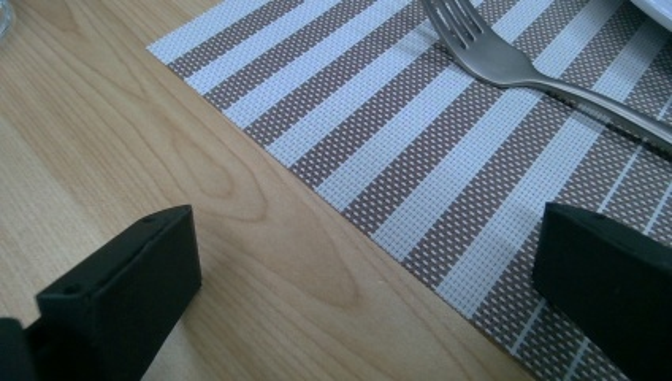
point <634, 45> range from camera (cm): 13.8
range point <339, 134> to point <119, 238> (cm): 7.3
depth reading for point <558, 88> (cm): 12.2
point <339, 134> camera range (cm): 11.8
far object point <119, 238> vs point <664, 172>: point <664, 172>
